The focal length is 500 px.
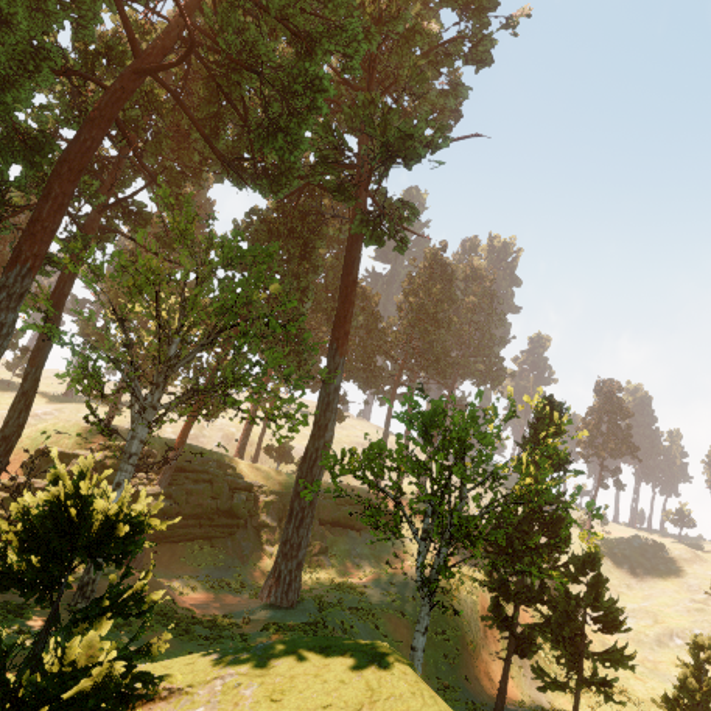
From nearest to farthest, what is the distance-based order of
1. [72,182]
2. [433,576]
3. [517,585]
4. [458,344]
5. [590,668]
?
[433,576] < [72,182] < [517,585] < [590,668] < [458,344]

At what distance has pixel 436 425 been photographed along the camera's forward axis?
14989mm

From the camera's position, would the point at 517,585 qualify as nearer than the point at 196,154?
Yes

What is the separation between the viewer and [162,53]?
21.2 metres

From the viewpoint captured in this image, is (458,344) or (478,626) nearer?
(478,626)

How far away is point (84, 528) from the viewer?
508cm

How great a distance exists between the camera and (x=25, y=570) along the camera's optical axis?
5087 mm

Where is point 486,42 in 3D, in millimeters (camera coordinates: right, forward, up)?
(7904, 30369, 18494)

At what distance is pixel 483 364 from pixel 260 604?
45.4 m

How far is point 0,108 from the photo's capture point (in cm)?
1843

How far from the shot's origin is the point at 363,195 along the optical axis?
31159mm

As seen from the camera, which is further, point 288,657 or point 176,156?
point 176,156

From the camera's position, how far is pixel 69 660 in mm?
5329

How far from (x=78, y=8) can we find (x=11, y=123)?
458 cm

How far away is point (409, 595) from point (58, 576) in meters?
26.8

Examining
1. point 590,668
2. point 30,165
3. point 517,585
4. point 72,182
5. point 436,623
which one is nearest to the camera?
point 72,182

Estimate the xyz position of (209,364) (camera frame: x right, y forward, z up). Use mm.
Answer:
(-11253, 39835, -879)

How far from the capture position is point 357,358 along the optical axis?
57.6 m

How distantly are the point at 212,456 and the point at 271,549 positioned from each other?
28.9ft

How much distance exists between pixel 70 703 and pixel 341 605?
24.8m

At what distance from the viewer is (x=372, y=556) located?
37608 mm

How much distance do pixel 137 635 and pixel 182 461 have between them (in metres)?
34.8

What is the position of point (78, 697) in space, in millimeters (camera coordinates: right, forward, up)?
(-2293, 4154, -2865)
